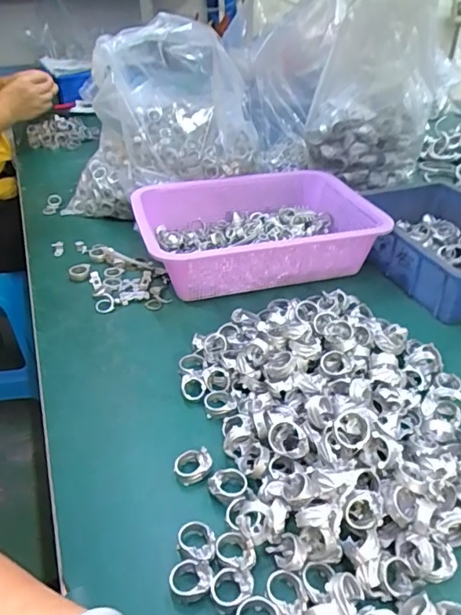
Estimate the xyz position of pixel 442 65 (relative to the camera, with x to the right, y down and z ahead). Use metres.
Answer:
(0.537, -0.612, 1.218)

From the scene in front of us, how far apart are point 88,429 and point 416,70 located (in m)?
0.731

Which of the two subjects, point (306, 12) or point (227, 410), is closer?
point (227, 410)

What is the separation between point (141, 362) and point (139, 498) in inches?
6.19

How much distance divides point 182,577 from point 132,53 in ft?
2.235

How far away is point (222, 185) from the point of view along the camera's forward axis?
2.342ft

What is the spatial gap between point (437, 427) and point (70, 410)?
319mm

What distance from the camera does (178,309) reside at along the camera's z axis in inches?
22.89

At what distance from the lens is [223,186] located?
71.5 cm

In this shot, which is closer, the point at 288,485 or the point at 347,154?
the point at 288,485

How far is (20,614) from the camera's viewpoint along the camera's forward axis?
0.768ft

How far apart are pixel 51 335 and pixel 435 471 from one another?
1.318 feet

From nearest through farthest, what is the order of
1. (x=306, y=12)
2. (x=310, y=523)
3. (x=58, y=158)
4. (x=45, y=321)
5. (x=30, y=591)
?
(x=30, y=591)
(x=310, y=523)
(x=45, y=321)
(x=306, y=12)
(x=58, y=158)

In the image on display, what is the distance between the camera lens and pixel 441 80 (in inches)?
47.52

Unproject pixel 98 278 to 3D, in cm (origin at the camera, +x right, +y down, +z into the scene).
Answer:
(-17.0, -3.7, 61.9)

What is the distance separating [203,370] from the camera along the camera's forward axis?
0.468 metres

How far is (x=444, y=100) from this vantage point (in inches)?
48.95

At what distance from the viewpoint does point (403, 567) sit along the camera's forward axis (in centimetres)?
31.2

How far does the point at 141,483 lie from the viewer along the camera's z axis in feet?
1.249

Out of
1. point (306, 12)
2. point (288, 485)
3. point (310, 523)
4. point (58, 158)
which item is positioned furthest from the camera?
point (58, 158)

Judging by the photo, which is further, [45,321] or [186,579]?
[45,321]

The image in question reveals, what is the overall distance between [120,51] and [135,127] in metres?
0.112

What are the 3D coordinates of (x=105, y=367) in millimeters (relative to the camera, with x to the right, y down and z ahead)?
(-127, 61, 489)
